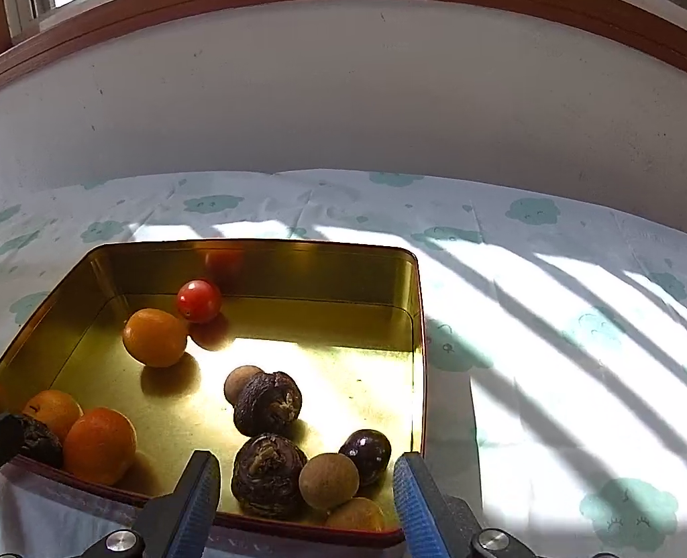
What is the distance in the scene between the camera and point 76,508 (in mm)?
156

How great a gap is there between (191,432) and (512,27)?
58.0 centimetres

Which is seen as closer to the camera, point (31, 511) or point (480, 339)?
point (31, 511)

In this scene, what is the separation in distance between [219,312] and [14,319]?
205 millimetres

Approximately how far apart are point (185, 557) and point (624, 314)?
34.8 centimetres

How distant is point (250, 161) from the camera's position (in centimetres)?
61.9

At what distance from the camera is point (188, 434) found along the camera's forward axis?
0.655ft

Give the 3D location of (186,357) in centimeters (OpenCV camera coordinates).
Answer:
(-9.9, 4.8, 24.5)

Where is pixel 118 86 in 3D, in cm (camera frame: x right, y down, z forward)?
(-35.8, -34.1, 56.4)

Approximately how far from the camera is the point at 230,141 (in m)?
0.604

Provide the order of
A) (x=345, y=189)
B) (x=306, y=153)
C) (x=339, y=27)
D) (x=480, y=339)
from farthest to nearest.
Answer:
(x=306, y=153) > (x=339, y=27) > (x=345, y=189) > (x=480, y=339)

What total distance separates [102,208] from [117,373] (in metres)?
0.305

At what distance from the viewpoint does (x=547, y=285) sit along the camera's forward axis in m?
0.310

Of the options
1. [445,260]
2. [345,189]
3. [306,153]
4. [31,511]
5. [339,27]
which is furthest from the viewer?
[306,153]

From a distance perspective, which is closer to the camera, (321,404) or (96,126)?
(321,404)

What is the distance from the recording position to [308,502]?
15.3 centimetres

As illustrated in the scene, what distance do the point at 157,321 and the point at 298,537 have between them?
0.160m

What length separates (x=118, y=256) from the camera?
277 mm

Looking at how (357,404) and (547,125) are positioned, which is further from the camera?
(547,125)

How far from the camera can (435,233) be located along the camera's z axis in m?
0.371

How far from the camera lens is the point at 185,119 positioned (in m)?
0.590

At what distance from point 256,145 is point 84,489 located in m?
0.558

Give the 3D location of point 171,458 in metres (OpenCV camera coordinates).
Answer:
(-0.090, 0.092, 0.186)
